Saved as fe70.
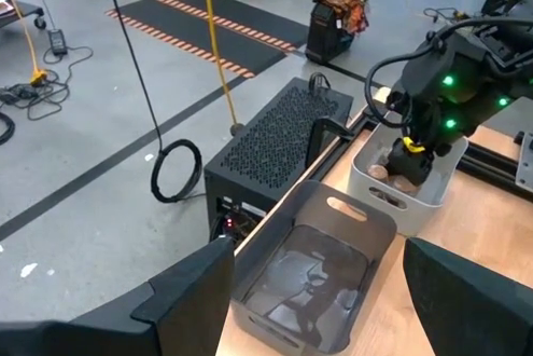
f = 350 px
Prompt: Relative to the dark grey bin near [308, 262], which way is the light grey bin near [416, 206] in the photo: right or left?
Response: right

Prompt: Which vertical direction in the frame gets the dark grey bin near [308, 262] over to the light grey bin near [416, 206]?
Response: up

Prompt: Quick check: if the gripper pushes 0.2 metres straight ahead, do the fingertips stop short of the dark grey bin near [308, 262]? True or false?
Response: true

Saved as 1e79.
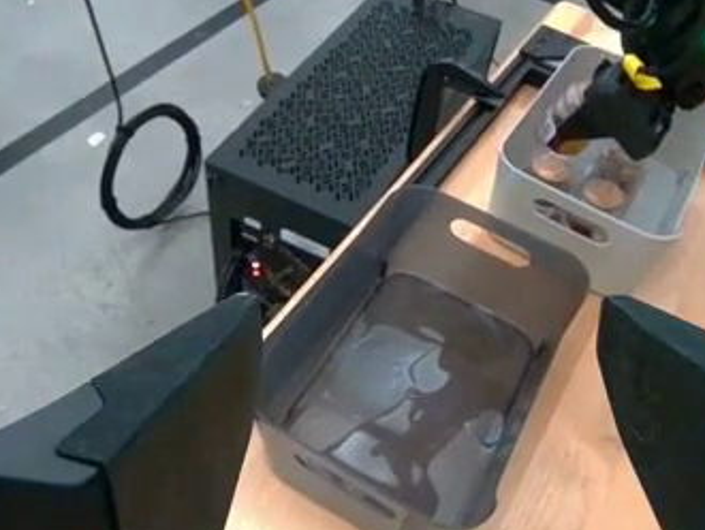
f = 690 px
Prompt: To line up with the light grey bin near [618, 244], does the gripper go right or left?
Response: right

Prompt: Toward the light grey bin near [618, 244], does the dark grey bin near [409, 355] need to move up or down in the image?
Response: up

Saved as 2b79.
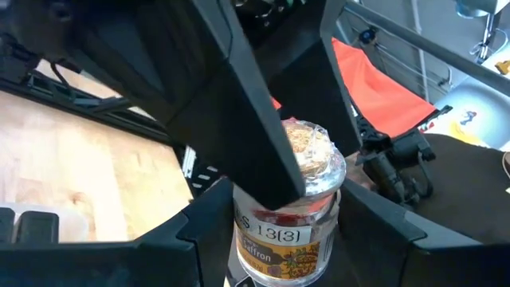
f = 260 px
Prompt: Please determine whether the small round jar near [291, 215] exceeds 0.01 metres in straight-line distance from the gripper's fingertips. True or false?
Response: true

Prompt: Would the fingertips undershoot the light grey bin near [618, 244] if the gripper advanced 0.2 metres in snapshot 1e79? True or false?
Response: true

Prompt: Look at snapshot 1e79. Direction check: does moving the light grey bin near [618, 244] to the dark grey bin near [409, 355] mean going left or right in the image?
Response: left

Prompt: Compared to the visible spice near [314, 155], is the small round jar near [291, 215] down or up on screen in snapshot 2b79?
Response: down

